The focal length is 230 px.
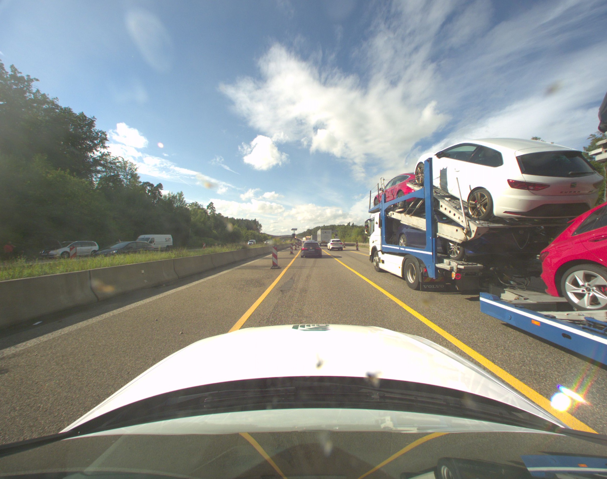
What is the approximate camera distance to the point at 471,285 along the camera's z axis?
551 cm

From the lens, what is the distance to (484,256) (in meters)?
4.87

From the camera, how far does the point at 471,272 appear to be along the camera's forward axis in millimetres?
4874

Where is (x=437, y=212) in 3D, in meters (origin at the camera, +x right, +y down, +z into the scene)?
(3.10, -0.61, 5.43)

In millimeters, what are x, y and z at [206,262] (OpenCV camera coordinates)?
(-5471, 1299, 12320)

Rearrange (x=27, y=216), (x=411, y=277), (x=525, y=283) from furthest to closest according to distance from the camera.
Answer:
(x=27, y=216)
(x=411, y=277)
(x=525, y=283)

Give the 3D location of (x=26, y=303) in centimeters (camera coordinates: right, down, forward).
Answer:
(-563, 130, 455)

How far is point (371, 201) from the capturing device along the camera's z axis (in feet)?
36.7

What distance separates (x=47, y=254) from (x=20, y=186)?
24.7ft

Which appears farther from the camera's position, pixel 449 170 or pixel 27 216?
pixel 27 216

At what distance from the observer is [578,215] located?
3.69 meters

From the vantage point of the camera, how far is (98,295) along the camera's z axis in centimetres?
590

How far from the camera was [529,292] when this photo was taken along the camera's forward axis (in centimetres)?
442

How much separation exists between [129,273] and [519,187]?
9.92 meters

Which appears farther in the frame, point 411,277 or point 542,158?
point 411,277

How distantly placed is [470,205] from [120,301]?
888 centimetres

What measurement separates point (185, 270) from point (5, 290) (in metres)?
5.84

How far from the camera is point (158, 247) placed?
9339 millimetres

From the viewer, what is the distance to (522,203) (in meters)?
3.86

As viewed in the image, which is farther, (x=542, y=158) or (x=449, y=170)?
(x=449, y=170)

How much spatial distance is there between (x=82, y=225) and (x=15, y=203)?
9756mm

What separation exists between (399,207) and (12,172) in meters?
33.7

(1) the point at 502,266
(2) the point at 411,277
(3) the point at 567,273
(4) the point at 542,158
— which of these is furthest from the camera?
(2) the point at 411,277
